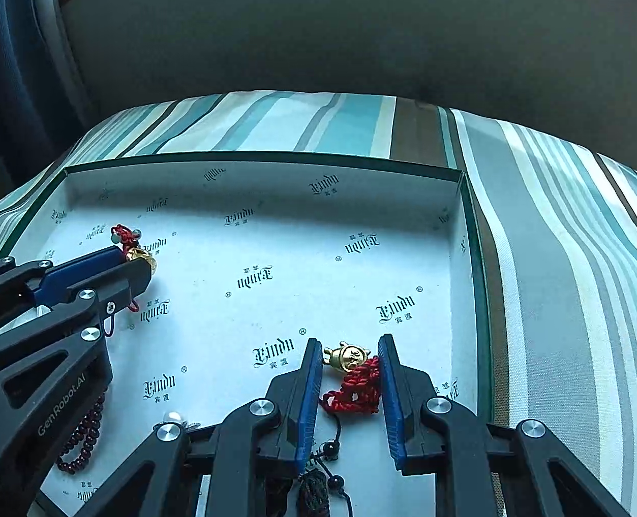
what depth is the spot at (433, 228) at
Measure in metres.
Looks like 0.167 metres.

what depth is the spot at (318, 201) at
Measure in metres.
Looks like 0.180 metres.

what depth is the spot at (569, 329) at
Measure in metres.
Looks like 0.121 metres.

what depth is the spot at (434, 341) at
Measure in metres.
Looks like 0.127 metres.

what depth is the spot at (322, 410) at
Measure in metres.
Looks like 0.113 metres.

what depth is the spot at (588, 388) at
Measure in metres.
Looks like 0.099 metres.

